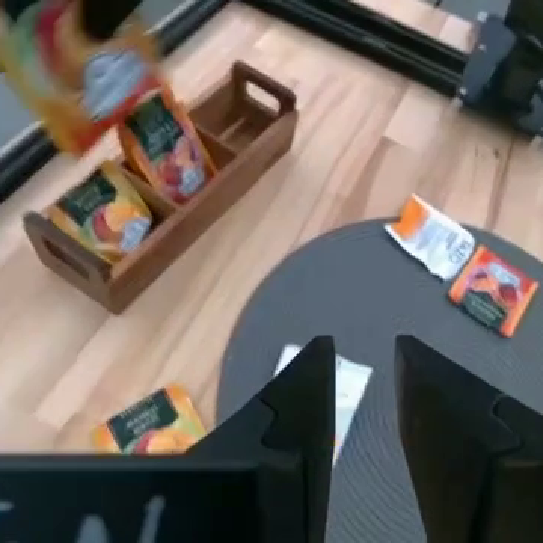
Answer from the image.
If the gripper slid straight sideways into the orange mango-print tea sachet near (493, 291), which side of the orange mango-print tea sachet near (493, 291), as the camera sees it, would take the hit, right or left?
Left
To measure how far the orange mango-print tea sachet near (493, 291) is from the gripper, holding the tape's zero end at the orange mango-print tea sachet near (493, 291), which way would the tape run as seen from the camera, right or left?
Left
